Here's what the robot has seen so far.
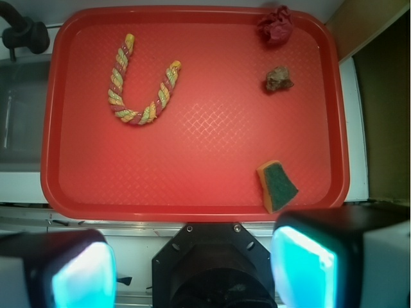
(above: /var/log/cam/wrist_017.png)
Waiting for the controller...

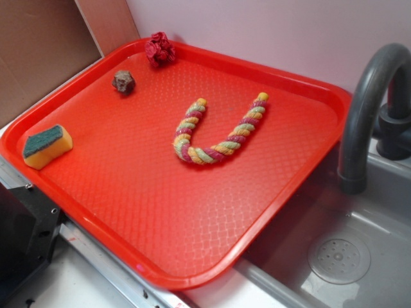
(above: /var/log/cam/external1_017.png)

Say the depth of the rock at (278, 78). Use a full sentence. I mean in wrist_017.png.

Looking through the camera, the rock at (278, 78) is about 28.0cm away.

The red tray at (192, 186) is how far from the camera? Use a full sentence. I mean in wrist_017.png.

Seen from the camera, the red tray at (192, 186) lies at a depth of 28.4cm.

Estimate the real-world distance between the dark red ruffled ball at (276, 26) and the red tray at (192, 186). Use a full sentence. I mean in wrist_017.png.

As the crow flies, the dark red ruffled ball at (276, 26) to the red tray at (192, 186) is 25.1cm.

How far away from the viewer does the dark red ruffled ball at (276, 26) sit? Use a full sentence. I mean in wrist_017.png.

The camera is separated from the dark red ruffled ball at (276, 26) by 28.5cm.

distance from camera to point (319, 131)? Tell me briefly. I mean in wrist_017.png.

The depth of point (319, 131) is 29.7cm.

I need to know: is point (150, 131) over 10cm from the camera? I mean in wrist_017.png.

yes

